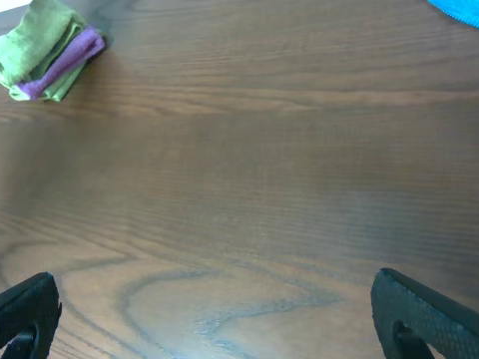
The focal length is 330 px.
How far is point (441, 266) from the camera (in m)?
0.230
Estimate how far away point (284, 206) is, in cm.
29.5
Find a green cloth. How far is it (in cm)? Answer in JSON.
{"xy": [19, 54], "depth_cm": 48.9}
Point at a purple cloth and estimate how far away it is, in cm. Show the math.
Location: (86, 44)
Edge pixels: (26, 93), (100, 34)
Size in pixels = sqrt((100 - 26)^2 + (93 - 34)^2) = 95 px
Actual size: about 14.7 cm
Distance = focal length * actual size / size in pixels = 330 * 14.7 / 95 = 51.1 cm
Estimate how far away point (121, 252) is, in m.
0.341
